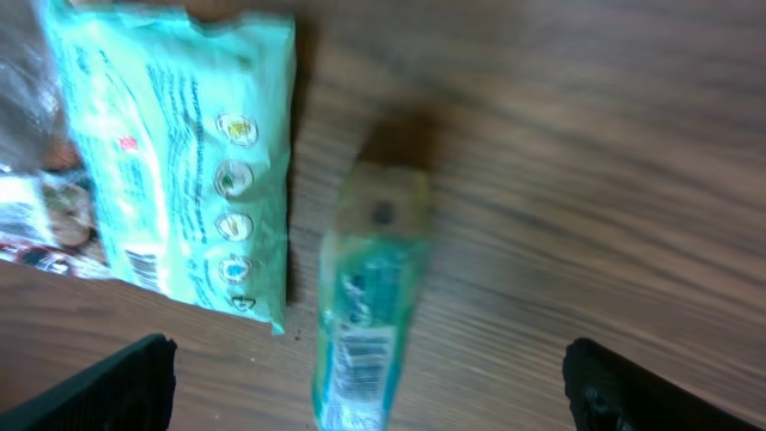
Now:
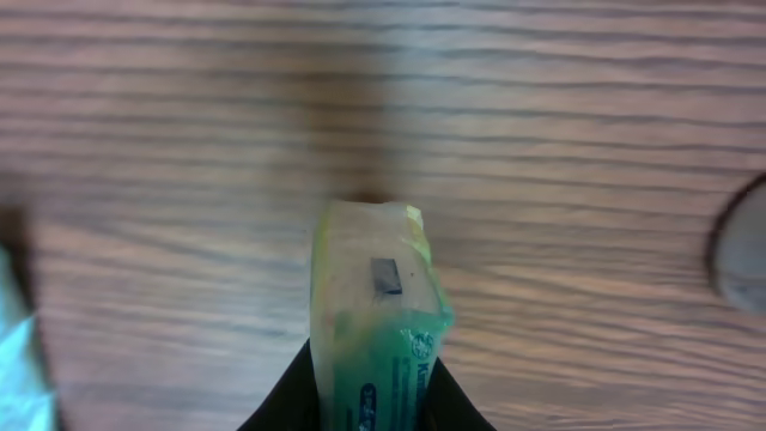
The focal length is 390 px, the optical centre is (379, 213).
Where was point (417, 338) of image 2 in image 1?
moved
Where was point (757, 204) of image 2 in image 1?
out of view
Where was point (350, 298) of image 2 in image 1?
moved
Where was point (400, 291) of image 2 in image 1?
moved
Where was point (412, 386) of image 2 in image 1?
on the gripper
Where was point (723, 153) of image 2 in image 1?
out of view
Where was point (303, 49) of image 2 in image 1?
out of view
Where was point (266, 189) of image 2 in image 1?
[600, 35]
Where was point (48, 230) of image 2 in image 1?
[329, 54]
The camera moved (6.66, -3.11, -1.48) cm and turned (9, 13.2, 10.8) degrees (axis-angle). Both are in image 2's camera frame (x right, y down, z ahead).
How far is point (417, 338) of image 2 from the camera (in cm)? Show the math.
Same point in image 1: it moved, so can't triangulate
Estimated depth ≈ 6.5 cm
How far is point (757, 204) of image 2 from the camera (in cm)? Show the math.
Same point in image 1: out of view, so can't triangulate
Estimated depth ≈ 14.6 cm
